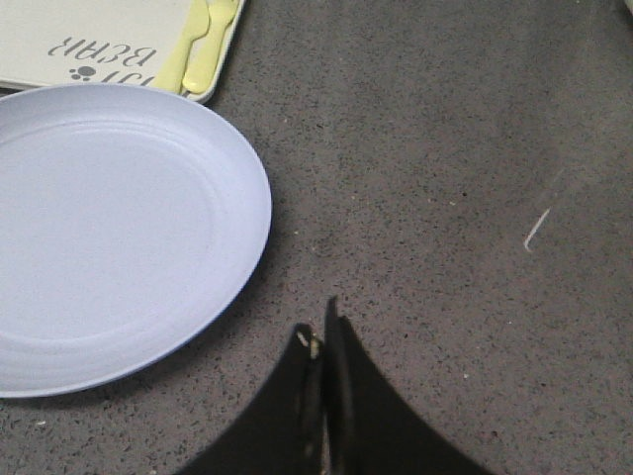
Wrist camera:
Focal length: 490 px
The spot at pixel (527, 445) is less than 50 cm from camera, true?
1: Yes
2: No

1

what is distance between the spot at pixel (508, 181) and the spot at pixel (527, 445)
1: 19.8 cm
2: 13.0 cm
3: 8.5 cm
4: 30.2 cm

1

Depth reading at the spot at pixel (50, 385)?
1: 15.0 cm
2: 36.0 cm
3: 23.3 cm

3

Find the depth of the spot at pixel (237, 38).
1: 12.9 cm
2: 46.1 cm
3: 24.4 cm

2

